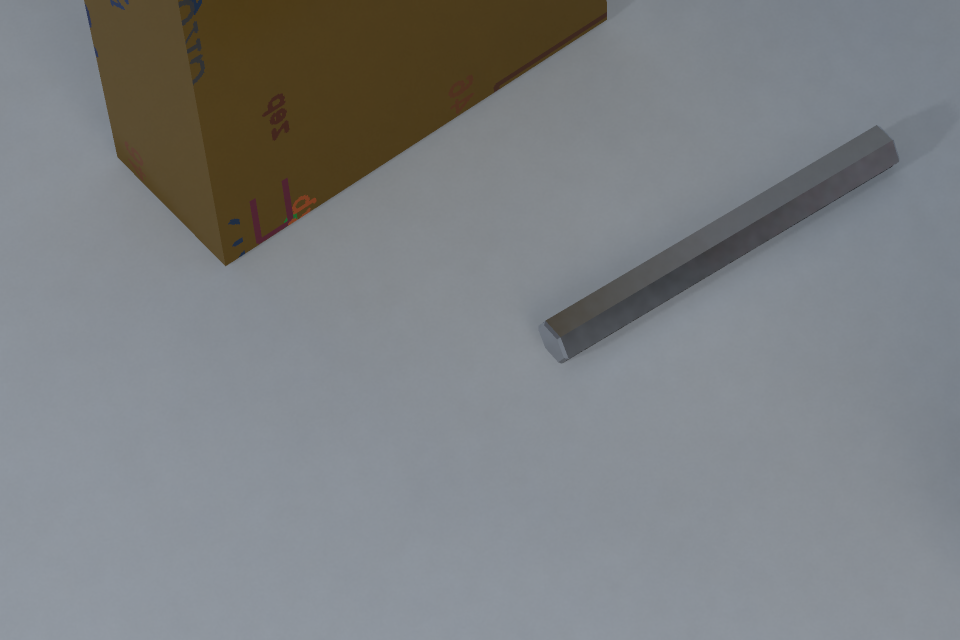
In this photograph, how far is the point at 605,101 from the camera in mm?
652

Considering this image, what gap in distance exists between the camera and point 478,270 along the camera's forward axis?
2.061ft

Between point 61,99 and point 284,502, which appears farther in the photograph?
point 61,99

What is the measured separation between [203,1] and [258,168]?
50 millimetres

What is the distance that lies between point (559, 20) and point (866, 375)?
3.90 inches

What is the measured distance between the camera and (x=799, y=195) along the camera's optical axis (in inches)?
24.59

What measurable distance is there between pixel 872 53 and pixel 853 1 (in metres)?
0.01

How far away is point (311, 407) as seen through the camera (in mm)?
611

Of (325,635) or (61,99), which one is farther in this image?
(61,99)

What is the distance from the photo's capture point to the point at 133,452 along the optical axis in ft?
1.99

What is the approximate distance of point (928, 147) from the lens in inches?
25.23

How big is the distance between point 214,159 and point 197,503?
63 millimetres

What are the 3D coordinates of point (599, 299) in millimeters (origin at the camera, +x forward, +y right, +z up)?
(612, 22, 4)

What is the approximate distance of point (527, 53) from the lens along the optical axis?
653 mm

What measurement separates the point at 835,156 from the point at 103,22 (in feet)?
0.46

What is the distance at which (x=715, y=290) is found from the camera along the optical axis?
62.3 centimetres

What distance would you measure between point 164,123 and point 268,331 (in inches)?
1.73

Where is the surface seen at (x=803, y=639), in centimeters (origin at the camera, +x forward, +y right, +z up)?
(57.6, 5.6, -5.6)

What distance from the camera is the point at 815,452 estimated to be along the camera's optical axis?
59.9 centimetres

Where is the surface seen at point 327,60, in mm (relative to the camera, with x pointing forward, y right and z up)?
(610, -28, 48)

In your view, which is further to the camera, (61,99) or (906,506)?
(61,99)
